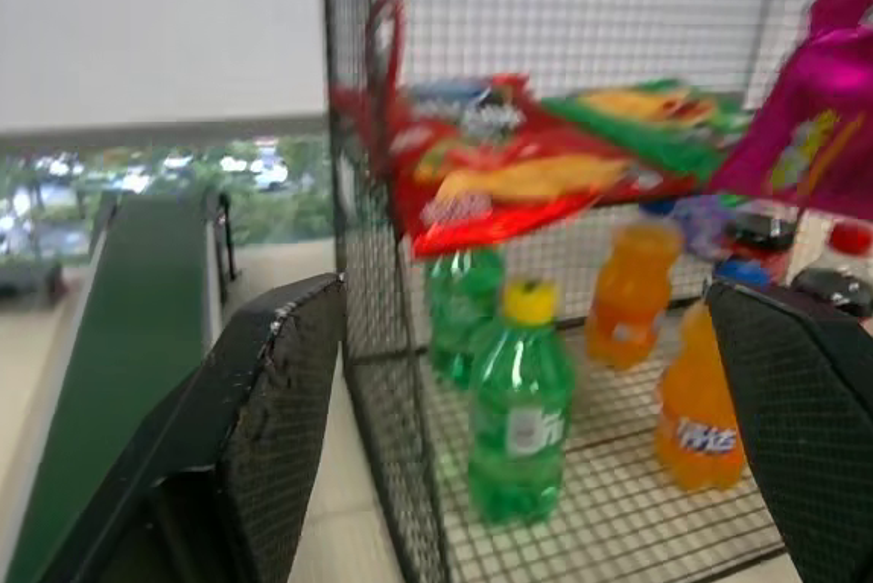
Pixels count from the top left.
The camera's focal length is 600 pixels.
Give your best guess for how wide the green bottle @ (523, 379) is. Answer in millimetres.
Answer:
53 mm
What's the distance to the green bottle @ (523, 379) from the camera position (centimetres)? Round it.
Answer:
32 cm
